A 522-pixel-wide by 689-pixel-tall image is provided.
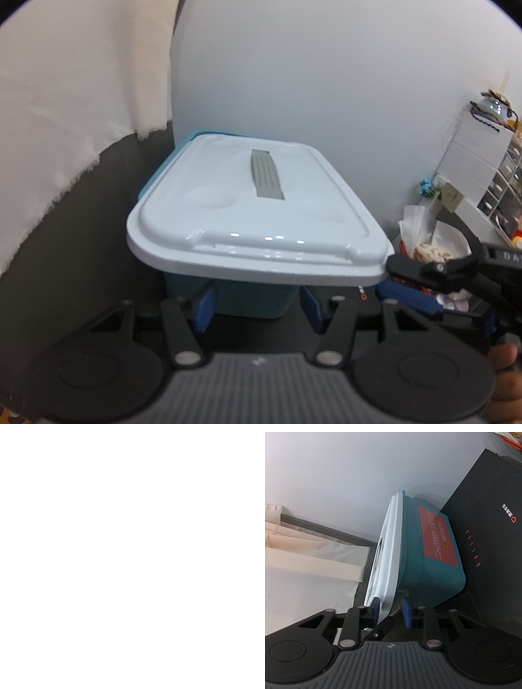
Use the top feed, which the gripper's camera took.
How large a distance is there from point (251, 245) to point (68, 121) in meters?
0.143

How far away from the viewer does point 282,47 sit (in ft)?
1.094

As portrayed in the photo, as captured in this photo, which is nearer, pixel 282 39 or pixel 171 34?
pixel 171 34

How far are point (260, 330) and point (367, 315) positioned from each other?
0.220 metres

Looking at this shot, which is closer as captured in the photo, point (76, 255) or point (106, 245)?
point (76, 255)

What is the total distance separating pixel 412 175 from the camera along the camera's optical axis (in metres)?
0.467

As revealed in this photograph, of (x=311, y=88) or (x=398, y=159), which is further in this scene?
(x=398, y=159)

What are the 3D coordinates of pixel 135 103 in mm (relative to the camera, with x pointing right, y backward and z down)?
(-124, -196, -128)

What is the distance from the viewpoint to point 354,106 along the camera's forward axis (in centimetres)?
39.1

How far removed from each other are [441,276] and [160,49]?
322 millimetres

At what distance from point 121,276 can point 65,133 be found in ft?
0.428

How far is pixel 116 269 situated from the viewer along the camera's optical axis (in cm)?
18.0

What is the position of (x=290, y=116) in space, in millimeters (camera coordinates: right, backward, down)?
(59, -411, -212)

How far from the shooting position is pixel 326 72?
35.7 cm

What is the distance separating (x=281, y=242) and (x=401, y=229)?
0.432 metres

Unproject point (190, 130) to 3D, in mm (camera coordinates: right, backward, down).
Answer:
(-132, -428, -192)

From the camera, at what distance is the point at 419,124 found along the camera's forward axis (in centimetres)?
39.6

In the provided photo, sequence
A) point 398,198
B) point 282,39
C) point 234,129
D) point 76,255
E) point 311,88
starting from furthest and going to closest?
point 398,198
point 234,129
point 311,88
point 282,39
point 76,255

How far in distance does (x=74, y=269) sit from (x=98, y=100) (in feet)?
0.412

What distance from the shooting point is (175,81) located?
1.209 feet

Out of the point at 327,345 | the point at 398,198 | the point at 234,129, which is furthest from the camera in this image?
the point at 398,198

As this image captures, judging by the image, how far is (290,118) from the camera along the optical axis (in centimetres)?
41.5

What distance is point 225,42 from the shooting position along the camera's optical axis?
1.074 feet
